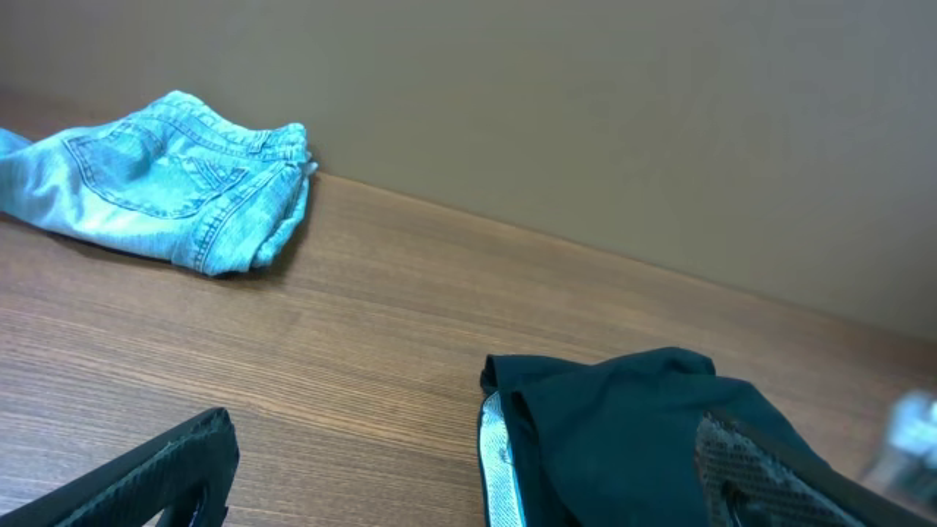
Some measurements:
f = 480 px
Check the distance from my fingertips to the blue garment at x=170, y=185. Give it in meters. 0.433 metres.
